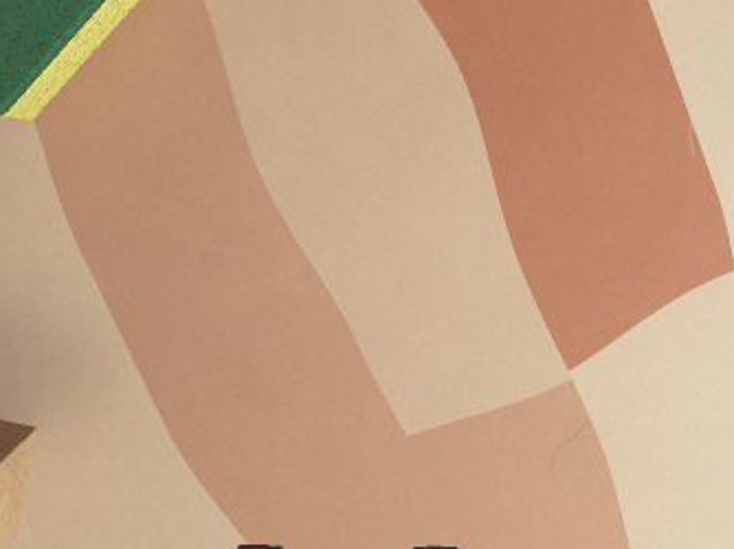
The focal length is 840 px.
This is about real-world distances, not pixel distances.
[request] distance from the spot at [477, 249] to the spot at [420, 475]?
[reply] 2.9 inches
[request] what is distance between the spot at [374, 273] and the spot at [614, 306]
[reply] 2.9 inches
[request] depth from camera for the spot at [420, 475]
[reply] 10.5 inches
[request] Measure how far the spot at [319, 14] and the spot at [267, 34] are from each other.
[reply] 0.6 inches
